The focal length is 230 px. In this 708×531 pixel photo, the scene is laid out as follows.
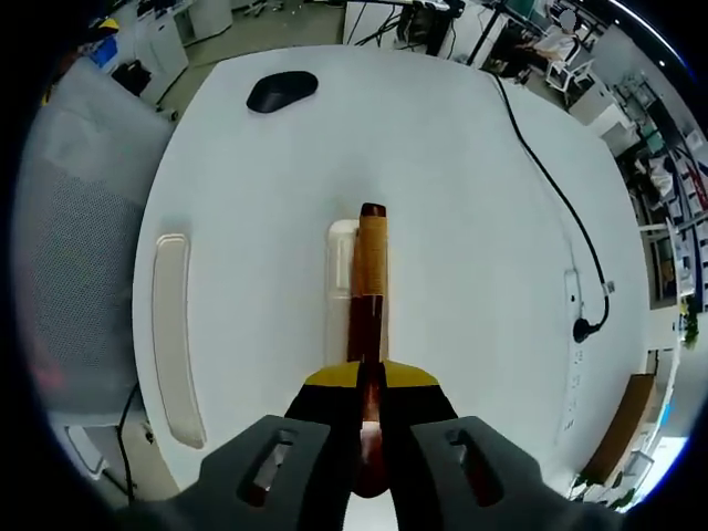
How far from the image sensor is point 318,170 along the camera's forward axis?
23.5 cm

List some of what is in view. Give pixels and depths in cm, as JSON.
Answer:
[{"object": "lid", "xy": [172, 331], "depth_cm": 17.5}, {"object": "utensil", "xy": [368, 282], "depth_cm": 12.6}]

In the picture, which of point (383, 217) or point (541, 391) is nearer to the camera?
point (383, 217)

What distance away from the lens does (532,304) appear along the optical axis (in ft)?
0.749

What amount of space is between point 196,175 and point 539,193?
47.4 centimetres

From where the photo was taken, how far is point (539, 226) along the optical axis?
257 millimetres

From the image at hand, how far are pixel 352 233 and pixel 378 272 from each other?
8.7cm

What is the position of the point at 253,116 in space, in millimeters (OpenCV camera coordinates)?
(-150, -191, 247)

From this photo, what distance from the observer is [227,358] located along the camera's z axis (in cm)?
18.0

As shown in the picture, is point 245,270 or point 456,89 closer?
point 245,270

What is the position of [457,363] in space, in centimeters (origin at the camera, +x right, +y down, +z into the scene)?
(9.2, 10.5, 20.4)

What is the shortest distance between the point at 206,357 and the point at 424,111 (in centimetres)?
40.4

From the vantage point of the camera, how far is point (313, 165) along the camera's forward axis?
236 mm

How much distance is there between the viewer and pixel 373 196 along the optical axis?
0.770 ft

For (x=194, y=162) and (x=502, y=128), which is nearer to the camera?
(x=194, y=162)

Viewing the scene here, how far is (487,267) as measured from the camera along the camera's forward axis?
9.11 inches

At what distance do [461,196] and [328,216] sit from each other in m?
0.153

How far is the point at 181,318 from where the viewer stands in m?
0.181
